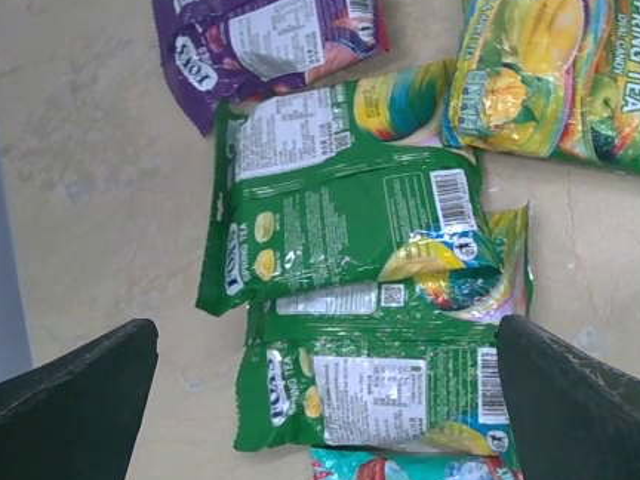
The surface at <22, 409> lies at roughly 9 cm from the camera.
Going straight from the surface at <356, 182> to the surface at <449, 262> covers 7 cm.
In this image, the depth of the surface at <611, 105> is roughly 28 cm.
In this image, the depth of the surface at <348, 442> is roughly 30 cm.
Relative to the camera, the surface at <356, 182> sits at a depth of 31 cm.
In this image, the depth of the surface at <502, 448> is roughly 27 cm.
